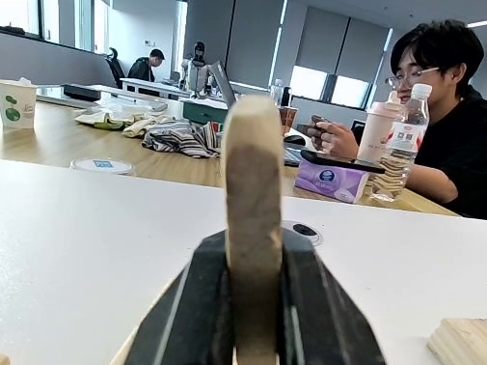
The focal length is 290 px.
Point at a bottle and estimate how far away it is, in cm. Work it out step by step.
Location: (407, 132)
Edge pixels: (389, 136), (418, 147)
Apparent size = √((418 − 389)² + (147 − 136)²) = 31 px
Actual size ≈ 6.0 cm
Depth = focal length × actual size ÷ apparent size = 290 × 6.0 ÷ 31 = 56.1 cm
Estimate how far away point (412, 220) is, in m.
0.441
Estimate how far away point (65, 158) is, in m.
0.473
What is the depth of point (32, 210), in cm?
28.2
